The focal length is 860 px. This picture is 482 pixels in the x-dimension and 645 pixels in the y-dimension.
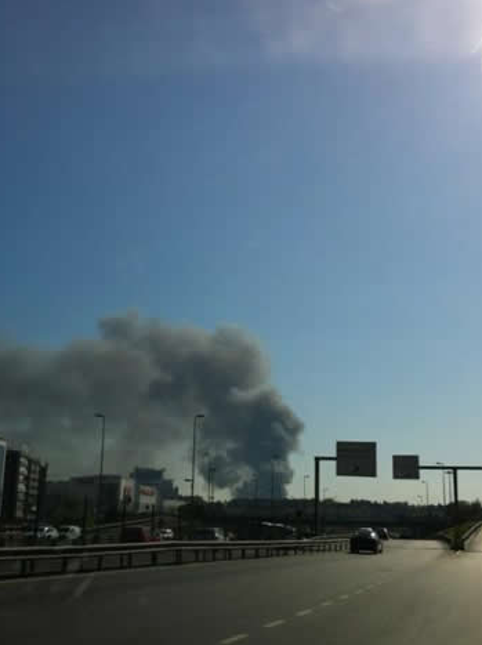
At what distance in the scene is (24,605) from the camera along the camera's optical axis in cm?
1597

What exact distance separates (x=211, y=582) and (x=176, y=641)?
12891mm

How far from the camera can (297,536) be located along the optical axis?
7344 centimetres

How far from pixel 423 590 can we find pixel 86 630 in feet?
45.9

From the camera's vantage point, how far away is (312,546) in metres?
58.0

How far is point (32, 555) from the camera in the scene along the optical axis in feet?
76.7

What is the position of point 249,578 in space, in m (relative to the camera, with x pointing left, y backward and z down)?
(-0.25, -26.77, 7.96)

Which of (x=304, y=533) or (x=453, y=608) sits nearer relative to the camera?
(x=453, y=608)

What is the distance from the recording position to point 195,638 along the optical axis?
40.1 feet

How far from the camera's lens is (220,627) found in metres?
13.7

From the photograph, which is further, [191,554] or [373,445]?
[373,445]

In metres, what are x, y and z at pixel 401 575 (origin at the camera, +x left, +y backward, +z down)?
(-5.83, -31.53, 9.23)

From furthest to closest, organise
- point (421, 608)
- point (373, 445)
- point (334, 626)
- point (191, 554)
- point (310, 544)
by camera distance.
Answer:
point (373, 445), point (310, 544), point (191, 554), point (421, 608), point (334, 626)

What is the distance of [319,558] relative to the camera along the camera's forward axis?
149 feet

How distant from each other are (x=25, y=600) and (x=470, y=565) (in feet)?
95.3

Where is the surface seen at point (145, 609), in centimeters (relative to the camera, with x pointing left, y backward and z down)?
(178, -1597, 536)

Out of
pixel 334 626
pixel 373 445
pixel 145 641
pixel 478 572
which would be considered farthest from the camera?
pixel 373 445

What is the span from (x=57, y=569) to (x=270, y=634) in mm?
16246

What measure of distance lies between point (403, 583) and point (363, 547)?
101ft

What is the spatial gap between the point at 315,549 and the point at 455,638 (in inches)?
1886

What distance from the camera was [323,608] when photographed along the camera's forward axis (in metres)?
17.7

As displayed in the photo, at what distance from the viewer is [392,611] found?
1777 centimetres
